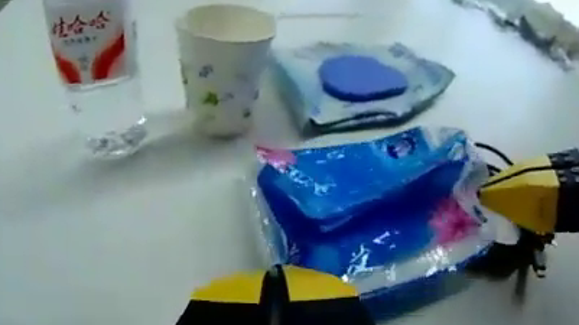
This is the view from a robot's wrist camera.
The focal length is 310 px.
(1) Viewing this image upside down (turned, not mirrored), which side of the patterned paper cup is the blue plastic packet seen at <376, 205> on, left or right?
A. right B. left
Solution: B
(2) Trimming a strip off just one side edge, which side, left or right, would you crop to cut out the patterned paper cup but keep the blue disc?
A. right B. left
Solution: B
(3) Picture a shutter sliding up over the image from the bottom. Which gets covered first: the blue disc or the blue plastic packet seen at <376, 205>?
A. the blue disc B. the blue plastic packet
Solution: B
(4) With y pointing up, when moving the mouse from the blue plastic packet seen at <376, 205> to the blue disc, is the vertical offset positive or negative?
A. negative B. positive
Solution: B
